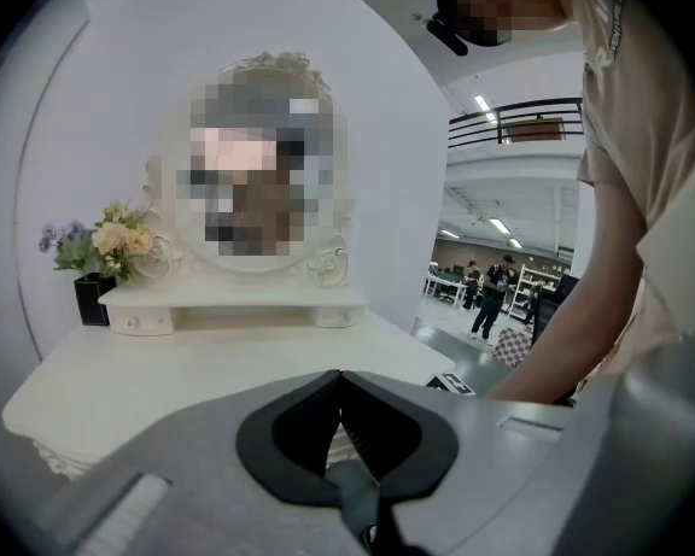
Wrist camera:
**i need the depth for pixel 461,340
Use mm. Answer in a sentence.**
In camera coordinates, pixel 461,340 has a depth of 2769 mm.

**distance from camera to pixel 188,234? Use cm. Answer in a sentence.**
Relative to the camera, pixel 188,234 sits at a depth of 38.6 cm.

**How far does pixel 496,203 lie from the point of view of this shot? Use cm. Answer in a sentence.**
The z-distance from the camera to pixel 496,203 is 322.7 cm.

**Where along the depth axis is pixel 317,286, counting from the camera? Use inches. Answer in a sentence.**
Pixel 317,286 is at a depth of 24.8 in.

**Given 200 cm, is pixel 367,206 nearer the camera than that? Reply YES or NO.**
YES

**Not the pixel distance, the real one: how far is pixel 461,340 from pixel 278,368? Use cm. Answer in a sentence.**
Pixel 461,340 and pixel 278,368 are 334.1 cm apart.

